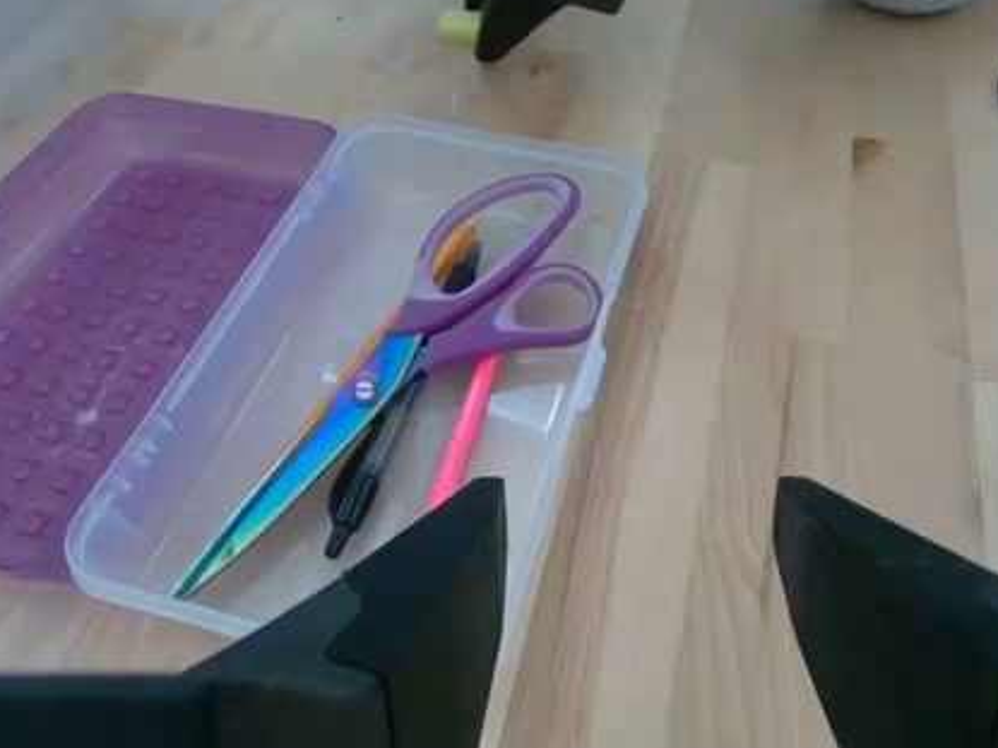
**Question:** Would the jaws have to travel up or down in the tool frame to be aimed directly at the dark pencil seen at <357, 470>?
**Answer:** Down.

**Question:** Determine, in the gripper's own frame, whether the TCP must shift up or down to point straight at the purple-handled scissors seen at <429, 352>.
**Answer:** Down.

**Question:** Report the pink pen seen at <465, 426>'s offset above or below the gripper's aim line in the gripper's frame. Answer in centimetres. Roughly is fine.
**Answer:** 6 cm down.

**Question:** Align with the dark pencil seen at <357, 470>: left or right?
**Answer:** Left.

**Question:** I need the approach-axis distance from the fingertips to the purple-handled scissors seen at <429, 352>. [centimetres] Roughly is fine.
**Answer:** 17 cm.

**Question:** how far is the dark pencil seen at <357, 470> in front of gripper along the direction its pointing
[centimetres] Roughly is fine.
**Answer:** 14 cm.

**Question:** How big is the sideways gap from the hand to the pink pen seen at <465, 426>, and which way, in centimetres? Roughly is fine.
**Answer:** 5 cm to the left.

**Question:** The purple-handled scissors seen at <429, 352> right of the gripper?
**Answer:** Nope.

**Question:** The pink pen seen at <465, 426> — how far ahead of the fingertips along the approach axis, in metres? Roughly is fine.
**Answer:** 0.16 m.

